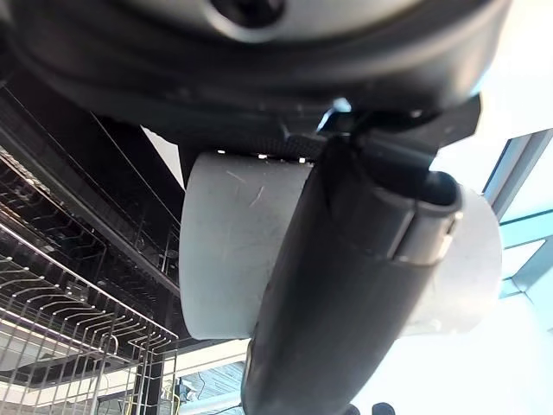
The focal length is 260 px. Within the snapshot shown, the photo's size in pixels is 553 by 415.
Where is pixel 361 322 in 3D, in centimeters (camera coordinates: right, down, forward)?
(1.7, 2.4, 5.9)

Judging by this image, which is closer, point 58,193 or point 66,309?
point 58,193

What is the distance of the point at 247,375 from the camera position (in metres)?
0.08

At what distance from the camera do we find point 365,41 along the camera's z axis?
0.04 metres

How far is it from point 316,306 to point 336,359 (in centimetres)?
1.7

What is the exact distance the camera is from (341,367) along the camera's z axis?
6.7 centimetres

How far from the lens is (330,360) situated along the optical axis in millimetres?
66

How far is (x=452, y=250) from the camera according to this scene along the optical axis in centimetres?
9.8

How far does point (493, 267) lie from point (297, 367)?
0.270 feet

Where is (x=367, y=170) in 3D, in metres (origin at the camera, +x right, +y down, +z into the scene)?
(0.015, -0.009, 0.051)

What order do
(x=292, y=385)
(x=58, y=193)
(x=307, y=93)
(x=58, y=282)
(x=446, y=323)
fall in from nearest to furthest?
(x=307, y=93) < (x=292, y=385) < (x=446, y=323) < (x=58, y=193) < (x=58, y=282)

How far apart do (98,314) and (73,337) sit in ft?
0.26

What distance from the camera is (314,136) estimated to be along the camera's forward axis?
64 mm

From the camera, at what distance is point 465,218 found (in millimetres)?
102

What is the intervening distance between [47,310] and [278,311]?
501 mm

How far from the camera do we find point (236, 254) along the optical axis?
0.09 metres

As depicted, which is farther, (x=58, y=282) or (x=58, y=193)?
(x=58, y=282)

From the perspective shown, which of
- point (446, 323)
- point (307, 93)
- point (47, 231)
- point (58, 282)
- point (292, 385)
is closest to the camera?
point (307, 93)

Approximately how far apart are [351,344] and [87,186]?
0.963 ft

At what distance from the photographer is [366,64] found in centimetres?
4.3

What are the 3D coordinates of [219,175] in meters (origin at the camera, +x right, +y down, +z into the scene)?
(-0.024, -0.015, 0.091)

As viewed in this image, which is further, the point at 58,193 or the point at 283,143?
the point at 58,193

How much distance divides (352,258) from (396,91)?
0.03 m
